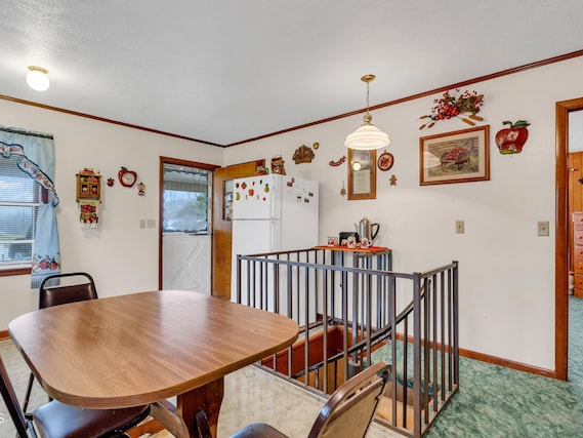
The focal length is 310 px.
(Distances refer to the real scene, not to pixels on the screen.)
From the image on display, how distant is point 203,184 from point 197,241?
3.06ft

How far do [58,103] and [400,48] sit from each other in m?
3.33

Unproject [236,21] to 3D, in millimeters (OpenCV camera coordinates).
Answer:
(-347, -1228, 1940)

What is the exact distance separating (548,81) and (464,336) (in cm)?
217

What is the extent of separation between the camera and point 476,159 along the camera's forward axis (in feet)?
9.20

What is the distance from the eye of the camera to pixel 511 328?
2621 millimetres

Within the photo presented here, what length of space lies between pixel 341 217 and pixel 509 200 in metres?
1.59

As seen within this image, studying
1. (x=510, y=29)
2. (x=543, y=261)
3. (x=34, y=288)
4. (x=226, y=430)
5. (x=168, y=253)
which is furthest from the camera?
(x=168, y=253)

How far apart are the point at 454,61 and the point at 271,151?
8.16 feet

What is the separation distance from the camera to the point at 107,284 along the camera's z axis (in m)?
3.65

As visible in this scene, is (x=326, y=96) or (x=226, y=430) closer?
(x=226, y=430)

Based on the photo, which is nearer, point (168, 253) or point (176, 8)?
point (176, 8)

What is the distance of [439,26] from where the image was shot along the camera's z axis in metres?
2.04

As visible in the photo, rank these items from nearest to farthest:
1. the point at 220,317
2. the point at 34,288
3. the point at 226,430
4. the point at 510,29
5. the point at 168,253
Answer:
the point at 220,317 → the point at 226,430 → the point at 510,29 → the point at 34,288 → the point at 168,253

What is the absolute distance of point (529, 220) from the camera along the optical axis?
8.43ft

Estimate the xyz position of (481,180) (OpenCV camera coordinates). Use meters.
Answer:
(1.63, -0.34, 2.79)

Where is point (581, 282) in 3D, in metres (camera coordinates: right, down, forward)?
(4.41, 0.97, 4.99)

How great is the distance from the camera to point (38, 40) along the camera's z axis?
2.08m

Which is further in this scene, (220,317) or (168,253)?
(168,253)

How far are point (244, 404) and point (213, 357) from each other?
3.97 ft

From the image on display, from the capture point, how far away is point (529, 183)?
101 inches

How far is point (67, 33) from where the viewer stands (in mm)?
2003

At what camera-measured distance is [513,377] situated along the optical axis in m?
2.43
